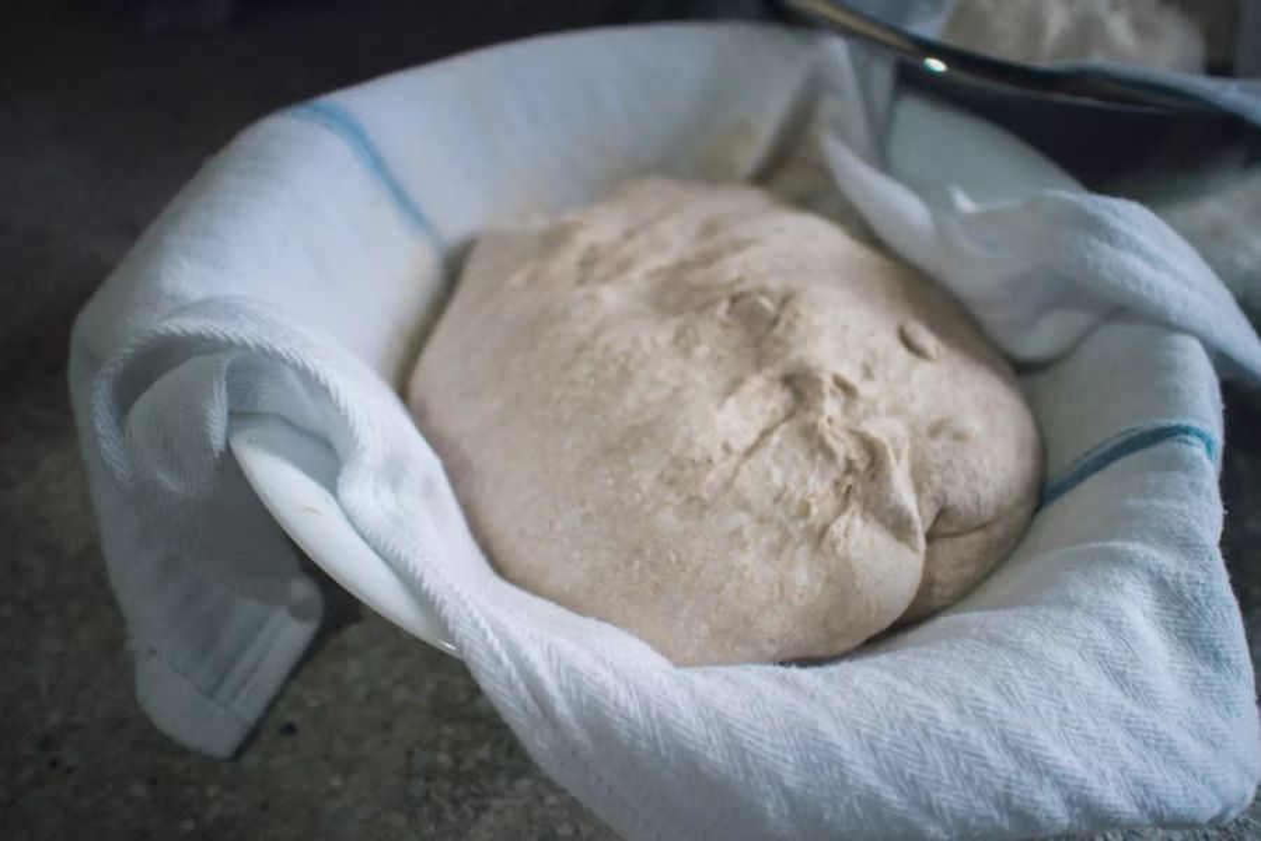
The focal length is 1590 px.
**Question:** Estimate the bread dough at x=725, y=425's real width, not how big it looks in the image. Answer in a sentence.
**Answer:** The real-world width of the bread dough at x=725, y=425 is close to 19.0cm.

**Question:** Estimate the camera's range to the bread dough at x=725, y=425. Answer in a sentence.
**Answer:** The camera is separated from the bread dough at x=725, y=425 by 47.4cm.

